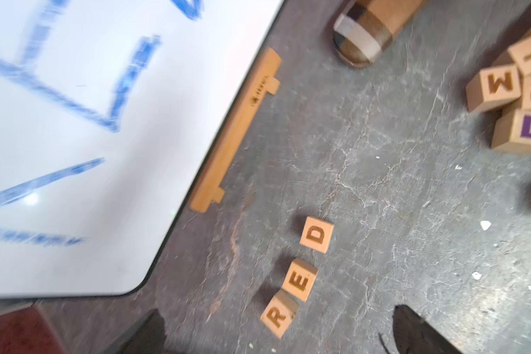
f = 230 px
Depth-wise, along the approach, the wooden stand @ <261, 84> lies in front of the fingers by 0.227m.
The gripper is lined up with the wooden stand @ <261, 84> once it moves 0.019m to the left and 0.064m up.
